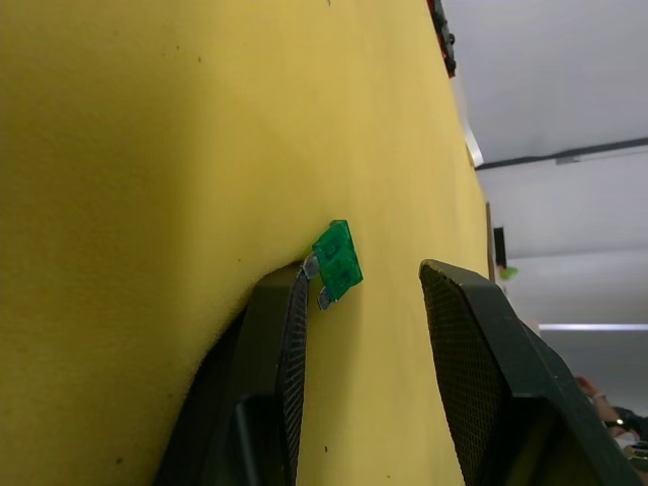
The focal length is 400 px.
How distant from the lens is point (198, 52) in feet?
0.254

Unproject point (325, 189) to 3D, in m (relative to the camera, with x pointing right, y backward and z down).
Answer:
(0.001, -0.119, -0.016)

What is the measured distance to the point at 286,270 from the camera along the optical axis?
0.090 meters

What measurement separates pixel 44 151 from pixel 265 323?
41mm

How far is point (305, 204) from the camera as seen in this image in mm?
108

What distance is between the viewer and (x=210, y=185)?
76 mm

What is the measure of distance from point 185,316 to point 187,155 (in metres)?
0.029

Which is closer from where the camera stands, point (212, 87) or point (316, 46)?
point (212, 87)

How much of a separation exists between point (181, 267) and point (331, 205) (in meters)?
0.062

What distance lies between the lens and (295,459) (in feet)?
0.224

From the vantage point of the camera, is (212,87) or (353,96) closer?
(212,87)

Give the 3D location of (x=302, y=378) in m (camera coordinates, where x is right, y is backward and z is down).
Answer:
(-0.004, -0.078, 0.026)

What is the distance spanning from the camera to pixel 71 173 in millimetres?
56

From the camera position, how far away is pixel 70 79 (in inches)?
2.25

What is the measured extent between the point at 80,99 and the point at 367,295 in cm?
9.5

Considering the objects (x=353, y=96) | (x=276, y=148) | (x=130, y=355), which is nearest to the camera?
(x=130, y=355)

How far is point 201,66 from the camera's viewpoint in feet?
0.254

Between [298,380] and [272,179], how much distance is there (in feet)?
0.152

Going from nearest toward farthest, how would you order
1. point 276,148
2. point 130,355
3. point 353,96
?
point 130,355, point 276,148, point 353,96

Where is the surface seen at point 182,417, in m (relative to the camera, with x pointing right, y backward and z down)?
(-0.021, -0.060, 0.026)

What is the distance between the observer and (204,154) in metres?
0.075

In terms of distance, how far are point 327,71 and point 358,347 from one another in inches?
3.49

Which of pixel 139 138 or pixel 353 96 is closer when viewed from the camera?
pixel 139 138
